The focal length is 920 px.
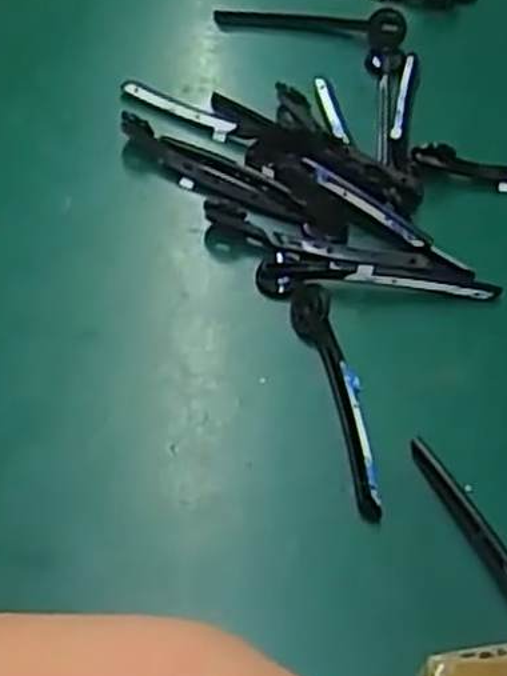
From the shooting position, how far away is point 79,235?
303mm

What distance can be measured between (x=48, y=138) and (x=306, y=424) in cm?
15.0

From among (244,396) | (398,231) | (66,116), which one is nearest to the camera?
(244,396)

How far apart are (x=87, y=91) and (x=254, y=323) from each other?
126mm

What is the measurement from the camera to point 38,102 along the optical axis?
13.60 inches

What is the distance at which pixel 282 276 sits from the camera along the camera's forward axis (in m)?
0.29

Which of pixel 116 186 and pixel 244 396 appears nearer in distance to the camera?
pixel 244 396

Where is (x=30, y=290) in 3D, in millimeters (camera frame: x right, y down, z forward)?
(-70, -15, 288)

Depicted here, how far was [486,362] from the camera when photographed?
28.2 cm

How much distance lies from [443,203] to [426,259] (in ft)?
0.11

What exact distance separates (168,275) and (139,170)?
5.2cm

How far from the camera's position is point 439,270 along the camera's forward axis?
28.9 centimetres

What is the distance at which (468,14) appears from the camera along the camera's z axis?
375 mm

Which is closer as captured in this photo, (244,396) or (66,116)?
(244,396)

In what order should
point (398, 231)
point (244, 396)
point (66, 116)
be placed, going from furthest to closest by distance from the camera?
point (66, 116), point (398, 231), point (244, 396)

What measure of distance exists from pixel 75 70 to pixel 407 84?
0.13 m

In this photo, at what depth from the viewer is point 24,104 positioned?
0.34m

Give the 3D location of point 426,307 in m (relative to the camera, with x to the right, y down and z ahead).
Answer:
(0.053, -0.009, 0.287)

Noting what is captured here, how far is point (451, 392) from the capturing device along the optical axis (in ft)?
0.91

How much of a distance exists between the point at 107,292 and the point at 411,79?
5.63 inches

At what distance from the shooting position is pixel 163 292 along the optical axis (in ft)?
0.94

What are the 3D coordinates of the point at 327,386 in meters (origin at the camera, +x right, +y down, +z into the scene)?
(0.021, 0.014, 0.266)

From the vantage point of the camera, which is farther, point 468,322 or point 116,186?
point 116,186
